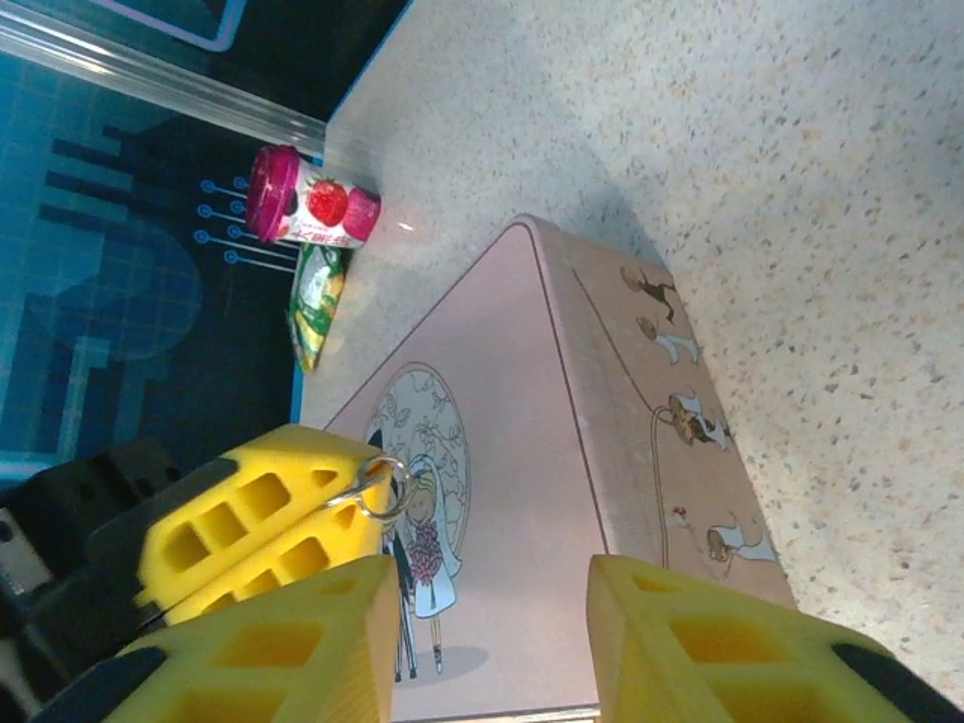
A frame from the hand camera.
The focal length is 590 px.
1. How far would my fingertips travel in a straight line to get to the pink tin at pixel x=603, y=392?
(A) 4.6 in
(B) 11.4 in
(C) 7.3 in
(A)
